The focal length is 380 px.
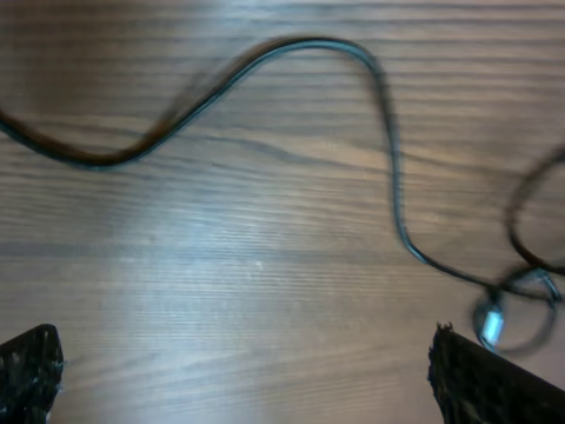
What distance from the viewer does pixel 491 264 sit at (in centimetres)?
28.3

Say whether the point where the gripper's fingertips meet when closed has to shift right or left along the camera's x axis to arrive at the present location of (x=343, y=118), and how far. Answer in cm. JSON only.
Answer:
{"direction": "right", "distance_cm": 3.9}

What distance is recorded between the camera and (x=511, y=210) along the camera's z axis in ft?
0.852

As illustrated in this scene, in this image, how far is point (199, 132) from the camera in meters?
0.184

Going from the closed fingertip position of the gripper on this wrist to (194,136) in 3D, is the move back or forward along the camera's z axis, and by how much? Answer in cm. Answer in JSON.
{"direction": "forward", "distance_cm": 8.9}

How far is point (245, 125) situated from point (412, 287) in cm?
17.1

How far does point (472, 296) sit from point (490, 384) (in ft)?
0.804

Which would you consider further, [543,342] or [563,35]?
[543,342]

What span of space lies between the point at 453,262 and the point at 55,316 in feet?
0.858

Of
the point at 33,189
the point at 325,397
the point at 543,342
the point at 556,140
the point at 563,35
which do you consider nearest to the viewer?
the point at 33,189

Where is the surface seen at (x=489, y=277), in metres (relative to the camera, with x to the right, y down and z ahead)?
(0.149, 0.048, 0.290)

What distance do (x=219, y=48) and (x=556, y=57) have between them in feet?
0.572

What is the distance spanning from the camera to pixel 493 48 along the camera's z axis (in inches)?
7.79

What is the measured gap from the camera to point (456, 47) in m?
0.193

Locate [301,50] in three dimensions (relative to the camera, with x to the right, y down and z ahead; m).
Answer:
(0.009, -0.074, 0.176)

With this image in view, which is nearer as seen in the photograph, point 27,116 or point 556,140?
point 27,116

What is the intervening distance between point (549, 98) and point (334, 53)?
0.129 meters

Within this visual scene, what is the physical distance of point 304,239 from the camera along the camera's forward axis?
0.233m

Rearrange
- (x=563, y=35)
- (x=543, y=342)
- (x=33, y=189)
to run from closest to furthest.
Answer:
(x=33, y=189)
(x=563, y=35)
(x=543, y=342)

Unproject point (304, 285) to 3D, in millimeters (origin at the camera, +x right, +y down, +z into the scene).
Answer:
(14, 48, 253)

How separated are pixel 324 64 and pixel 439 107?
7.0 centimetres

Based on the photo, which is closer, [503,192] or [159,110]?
[159,110]

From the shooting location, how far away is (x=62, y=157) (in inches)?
6.81

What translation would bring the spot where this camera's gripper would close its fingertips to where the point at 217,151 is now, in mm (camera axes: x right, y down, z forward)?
(-24, -64, 96)

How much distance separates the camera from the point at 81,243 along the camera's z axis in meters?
0.199

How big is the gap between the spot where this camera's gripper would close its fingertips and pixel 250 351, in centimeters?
19.2

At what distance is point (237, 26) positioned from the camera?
164 millimetres
